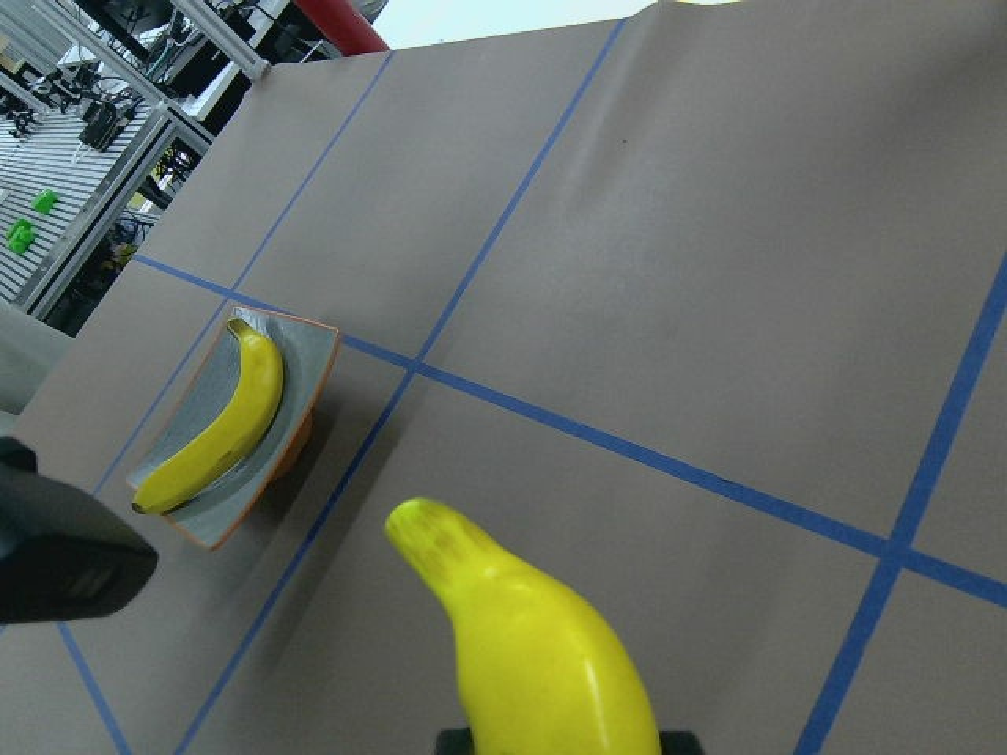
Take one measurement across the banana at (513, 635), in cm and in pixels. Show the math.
True size ≈ 3.0 cm
Endpoints: (456, 659), (589, 605)
Apparent size = √((589 − 456)² + (659 − 605)²) = 144 px
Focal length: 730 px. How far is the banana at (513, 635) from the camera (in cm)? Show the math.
Distance = focal length × true size / apparent size = 730 × 3.0 / 144 = 15.2 cm
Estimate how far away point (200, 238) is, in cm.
107.1
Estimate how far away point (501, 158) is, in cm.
71.4
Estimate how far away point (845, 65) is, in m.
0.517
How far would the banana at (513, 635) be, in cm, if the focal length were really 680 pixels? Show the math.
Distance = focal length × true size / apparent size = 680 × 3.0 / 144 = 14.2 cm
